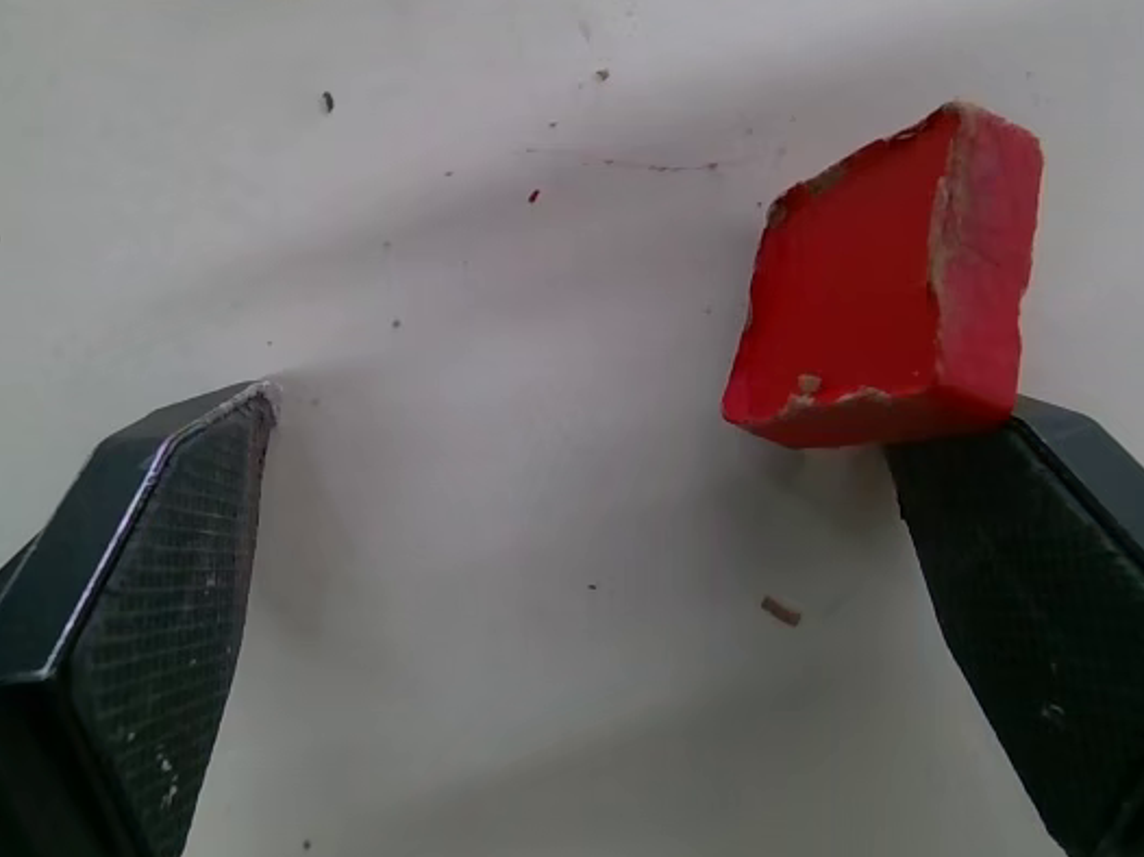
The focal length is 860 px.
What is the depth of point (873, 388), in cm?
8.1
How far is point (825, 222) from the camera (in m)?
0.090
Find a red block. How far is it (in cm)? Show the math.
Position in the image: (890, 281)
Edges: (864, 442), (901, 131)
Size in the image = sqrt((901 - 864)**2 + (442 - 131)**2) = 313 px
Real size ~ 3.1 cm
Depth = focal length * real size / size in the image = 860 * 3.1 / 313 = 8.5 cm
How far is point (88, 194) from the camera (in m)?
0.112
